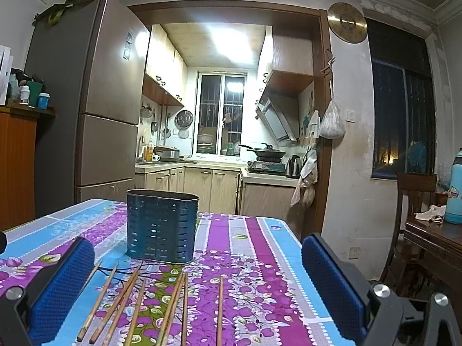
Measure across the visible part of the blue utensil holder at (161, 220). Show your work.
Real span: about 14.1 cm
Edges: (127, 223), (195, 229)
Apparent span = sqrt((195 - 127)^2 + (229 - 223)^2) = 68 px
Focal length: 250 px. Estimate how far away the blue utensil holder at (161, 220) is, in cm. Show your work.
Distance from the camera = focal length * real span / apparent span = 250 * 14.1 / 68 = 51.8 cm
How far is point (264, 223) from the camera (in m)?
0.848
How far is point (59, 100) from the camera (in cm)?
112.9
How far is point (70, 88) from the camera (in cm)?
110.6
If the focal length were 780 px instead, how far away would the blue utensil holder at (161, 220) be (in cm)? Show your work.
Distance from the camera = focal length * real span / apparent span = 780 * 14.1 / 68 = 161.7 cm
